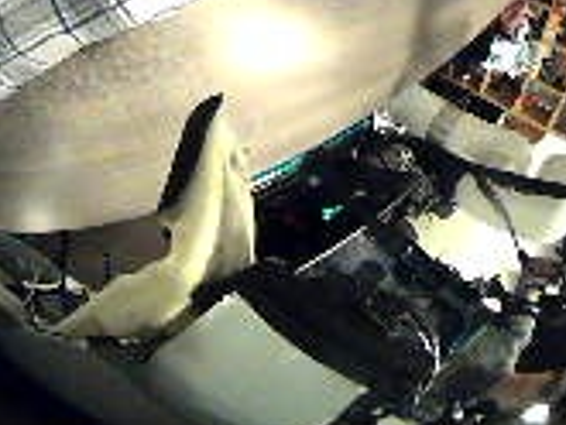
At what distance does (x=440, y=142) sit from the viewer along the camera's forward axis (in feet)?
1.489

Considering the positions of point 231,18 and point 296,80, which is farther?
point 296,80

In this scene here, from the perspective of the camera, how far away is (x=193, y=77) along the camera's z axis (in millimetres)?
189

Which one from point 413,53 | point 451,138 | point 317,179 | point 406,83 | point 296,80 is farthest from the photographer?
point 317,179

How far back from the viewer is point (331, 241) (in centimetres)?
53.7

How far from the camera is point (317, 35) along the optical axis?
8.00 inches

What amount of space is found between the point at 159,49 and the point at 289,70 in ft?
0.401

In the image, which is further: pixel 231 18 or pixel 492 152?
pixel 492 152

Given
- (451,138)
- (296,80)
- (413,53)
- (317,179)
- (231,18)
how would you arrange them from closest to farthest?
(231,18) < (296,80) < (413,53) < (451,138) < (317,179)

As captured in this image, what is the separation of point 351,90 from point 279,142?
10.9 centimetres

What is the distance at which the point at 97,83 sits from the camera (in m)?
0.164

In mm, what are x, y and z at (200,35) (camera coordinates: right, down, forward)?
(-66, -117, 161)

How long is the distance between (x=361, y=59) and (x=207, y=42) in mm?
186

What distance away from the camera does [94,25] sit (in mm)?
96

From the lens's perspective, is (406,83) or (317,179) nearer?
(406,83)

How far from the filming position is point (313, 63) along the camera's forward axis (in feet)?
0.757

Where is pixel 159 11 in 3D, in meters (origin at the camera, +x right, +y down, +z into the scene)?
(-0.072, -0.091, 0.105)

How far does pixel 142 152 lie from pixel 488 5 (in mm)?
664

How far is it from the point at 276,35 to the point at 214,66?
0.194 feet

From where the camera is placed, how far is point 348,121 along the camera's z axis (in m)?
0.348

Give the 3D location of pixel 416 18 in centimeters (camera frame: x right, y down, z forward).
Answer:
(18.0, -22.7, 24.8)

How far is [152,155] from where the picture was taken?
244mm

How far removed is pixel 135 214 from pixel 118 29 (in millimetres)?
237
